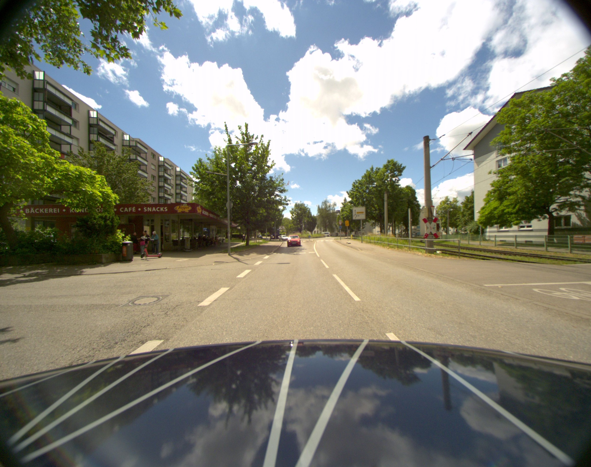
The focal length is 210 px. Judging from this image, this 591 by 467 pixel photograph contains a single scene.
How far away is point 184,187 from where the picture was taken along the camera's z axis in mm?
69154

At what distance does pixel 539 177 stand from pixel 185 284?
29.9m

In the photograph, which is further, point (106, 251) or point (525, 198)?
point (525, 198)

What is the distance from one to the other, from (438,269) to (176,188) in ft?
231

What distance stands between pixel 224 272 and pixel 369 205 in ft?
109

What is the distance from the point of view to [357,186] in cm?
3832

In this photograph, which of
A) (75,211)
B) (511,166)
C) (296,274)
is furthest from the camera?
(511,166)

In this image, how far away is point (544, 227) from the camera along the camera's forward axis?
22290 mm

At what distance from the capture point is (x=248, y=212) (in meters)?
24.3

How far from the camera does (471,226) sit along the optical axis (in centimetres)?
3247

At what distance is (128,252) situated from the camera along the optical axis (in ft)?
37.2

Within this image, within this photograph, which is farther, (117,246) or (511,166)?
(511,166)

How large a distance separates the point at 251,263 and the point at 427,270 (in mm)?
8664

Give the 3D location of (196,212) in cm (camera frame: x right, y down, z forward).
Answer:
(-745, -174, 1543)

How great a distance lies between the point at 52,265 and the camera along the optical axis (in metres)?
10.7

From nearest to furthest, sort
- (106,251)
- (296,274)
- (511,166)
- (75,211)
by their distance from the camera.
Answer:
(296,274) < (106,251) < (75,211) < (511,166)

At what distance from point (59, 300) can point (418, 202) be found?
69.0 metres

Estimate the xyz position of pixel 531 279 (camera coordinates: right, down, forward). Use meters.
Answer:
(7.27, 1.35, 6.42)

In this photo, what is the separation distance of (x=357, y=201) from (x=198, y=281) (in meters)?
38.6

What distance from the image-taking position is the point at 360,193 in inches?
1442

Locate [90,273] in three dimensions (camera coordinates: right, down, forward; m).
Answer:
(-9.11, 1.66, 9.19)

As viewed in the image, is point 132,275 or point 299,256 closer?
point 132,275

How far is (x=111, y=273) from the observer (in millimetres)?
9074
